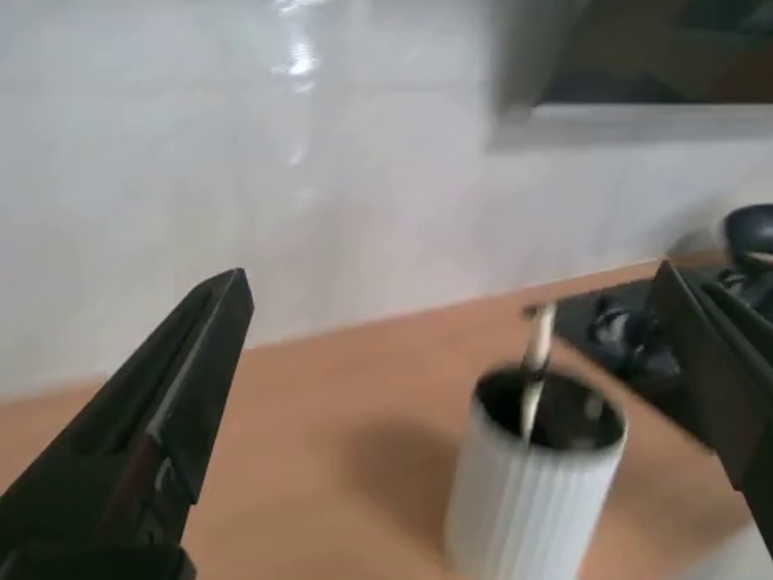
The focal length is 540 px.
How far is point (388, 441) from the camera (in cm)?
71.2
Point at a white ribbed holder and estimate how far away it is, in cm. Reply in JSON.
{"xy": [529, 488], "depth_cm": 46.8}
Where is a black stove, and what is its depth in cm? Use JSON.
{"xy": [607, 324], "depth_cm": 103.9}
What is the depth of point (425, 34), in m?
0.794
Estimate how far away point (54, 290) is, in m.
0.720
